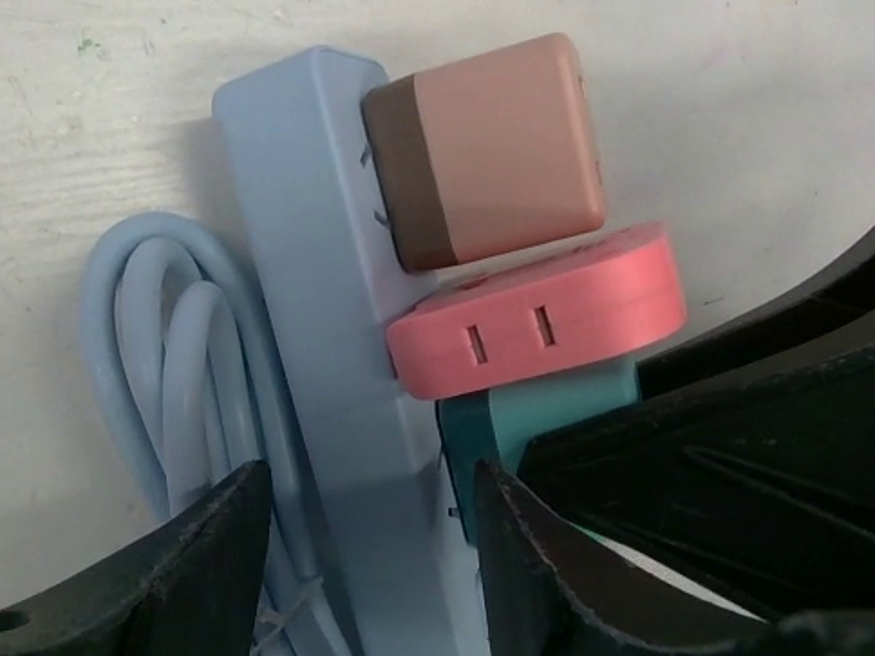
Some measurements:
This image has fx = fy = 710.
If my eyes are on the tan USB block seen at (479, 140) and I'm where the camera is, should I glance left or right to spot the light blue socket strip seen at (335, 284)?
Left.

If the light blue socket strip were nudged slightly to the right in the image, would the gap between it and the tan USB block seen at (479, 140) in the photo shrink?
Yes.

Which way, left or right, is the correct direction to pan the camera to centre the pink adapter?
Right.

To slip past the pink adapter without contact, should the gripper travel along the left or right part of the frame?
Left.

